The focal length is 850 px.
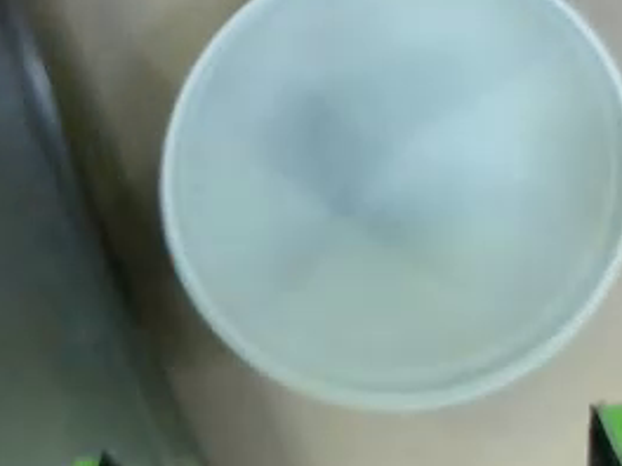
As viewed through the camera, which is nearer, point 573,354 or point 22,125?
point 22,125

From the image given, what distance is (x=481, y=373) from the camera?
21.4 centimetres

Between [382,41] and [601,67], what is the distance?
0.218ft

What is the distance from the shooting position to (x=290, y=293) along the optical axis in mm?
237

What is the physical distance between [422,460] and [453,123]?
114 millimetres

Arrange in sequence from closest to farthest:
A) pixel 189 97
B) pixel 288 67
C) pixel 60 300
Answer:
pixel 189 97 < pixel 288 67 < pixel 60 300

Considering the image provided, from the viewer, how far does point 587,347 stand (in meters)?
0.264

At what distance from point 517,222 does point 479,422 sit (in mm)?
71

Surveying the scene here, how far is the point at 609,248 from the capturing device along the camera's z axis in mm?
202

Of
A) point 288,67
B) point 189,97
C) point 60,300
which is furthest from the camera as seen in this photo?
point 60,300

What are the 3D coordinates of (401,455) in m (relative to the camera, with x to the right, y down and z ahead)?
(0.029, 0.074, 0.276)

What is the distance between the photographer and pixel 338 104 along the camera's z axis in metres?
0.235

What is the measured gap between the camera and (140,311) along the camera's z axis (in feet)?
0.843

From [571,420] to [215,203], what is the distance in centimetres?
14.4

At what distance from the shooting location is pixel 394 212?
0.246 metres

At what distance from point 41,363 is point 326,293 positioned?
0.305 feet

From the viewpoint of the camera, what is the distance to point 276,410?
270mm

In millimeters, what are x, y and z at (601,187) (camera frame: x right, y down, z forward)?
(72, -10, 204)

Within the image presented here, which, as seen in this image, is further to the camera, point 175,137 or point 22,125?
point 22,125

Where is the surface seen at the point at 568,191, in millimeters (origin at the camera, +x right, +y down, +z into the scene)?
(68, -10, 220)

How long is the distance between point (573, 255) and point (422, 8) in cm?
7.7

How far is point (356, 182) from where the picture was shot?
0.243m

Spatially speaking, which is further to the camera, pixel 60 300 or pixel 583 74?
pixel 60 300
